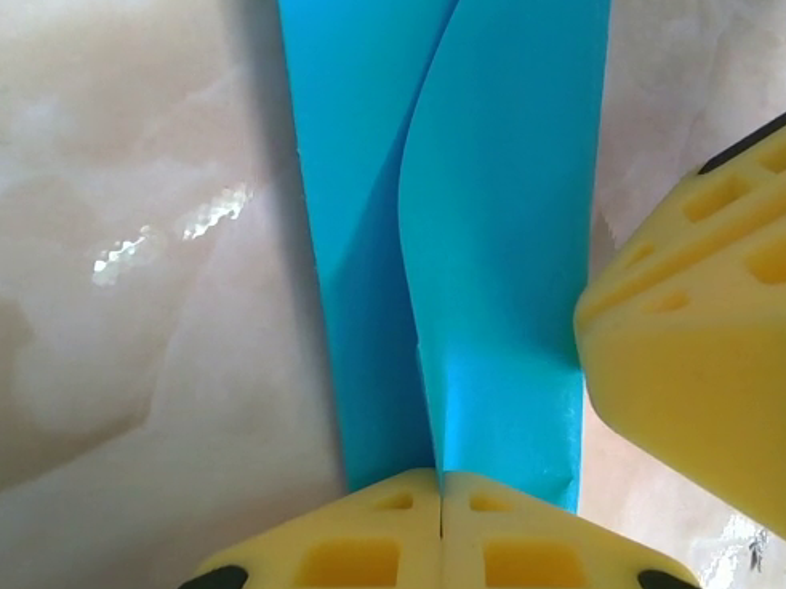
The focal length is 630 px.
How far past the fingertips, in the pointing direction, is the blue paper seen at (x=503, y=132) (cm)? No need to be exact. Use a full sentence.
In the gripper's forward direction, the gap from the tips to the blue paper seen at (x=503, y=132) measures 3 cm.

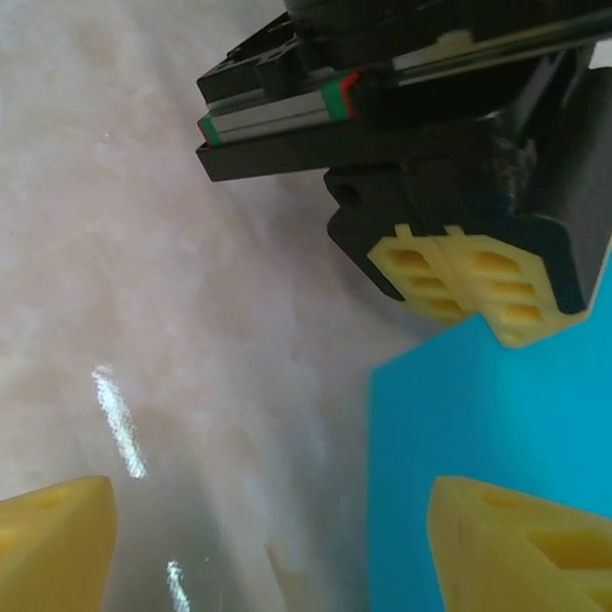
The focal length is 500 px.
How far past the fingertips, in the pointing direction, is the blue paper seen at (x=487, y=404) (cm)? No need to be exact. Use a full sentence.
In the gripper's forward direction, the gap from the tips to the blue paper seen at (x=487, y=404) measures 3 cm.

